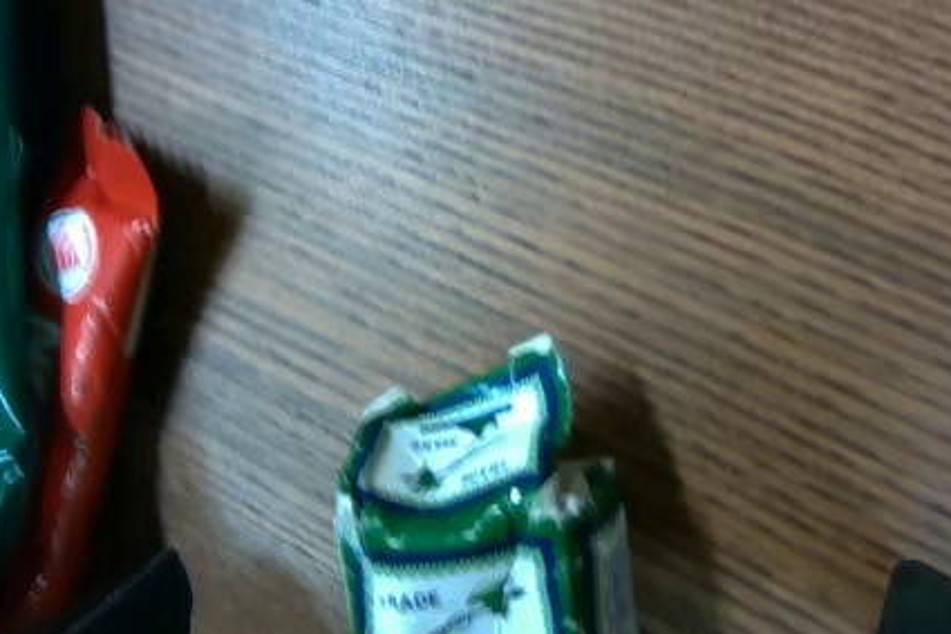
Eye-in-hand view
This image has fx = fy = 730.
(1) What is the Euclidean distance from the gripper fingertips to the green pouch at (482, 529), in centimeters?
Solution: about 2.0 centimeters
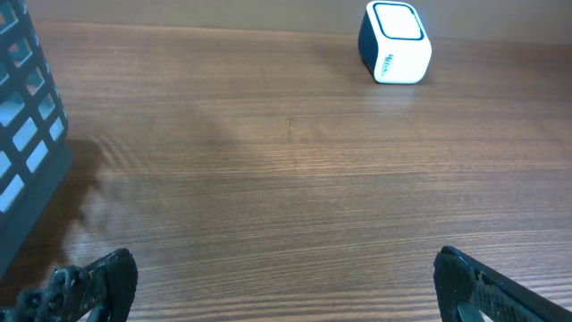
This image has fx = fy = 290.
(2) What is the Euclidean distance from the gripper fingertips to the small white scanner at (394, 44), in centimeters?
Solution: about 42.6 centimeters
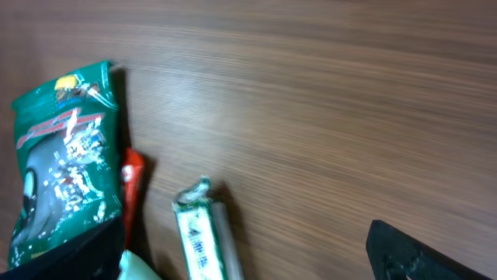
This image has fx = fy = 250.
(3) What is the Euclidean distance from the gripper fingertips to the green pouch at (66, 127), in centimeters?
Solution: about 22.0 centimeters
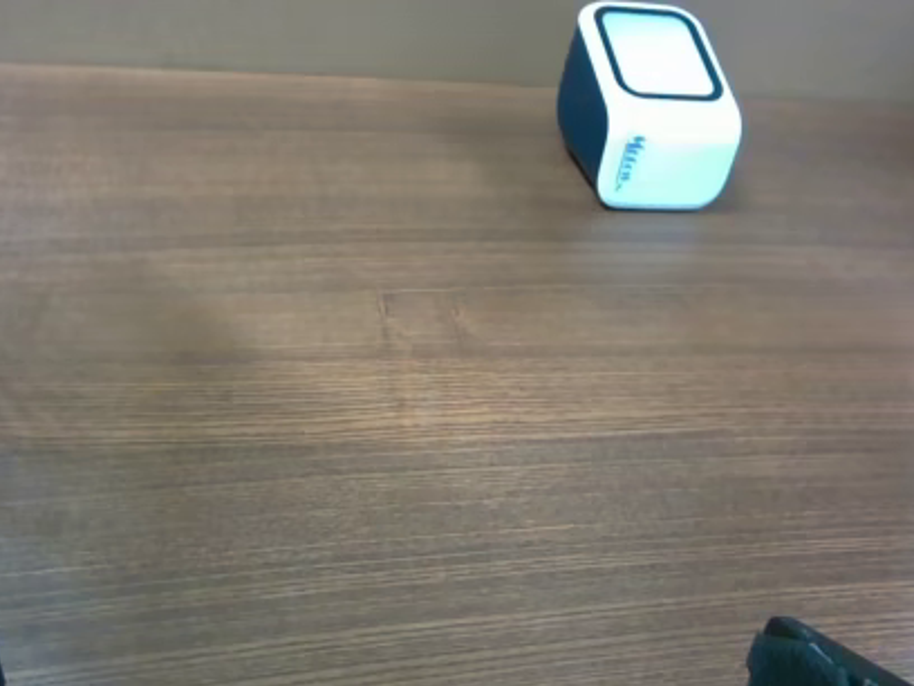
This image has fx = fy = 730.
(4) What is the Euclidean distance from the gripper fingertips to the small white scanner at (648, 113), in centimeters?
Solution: about 42.5 centimeters
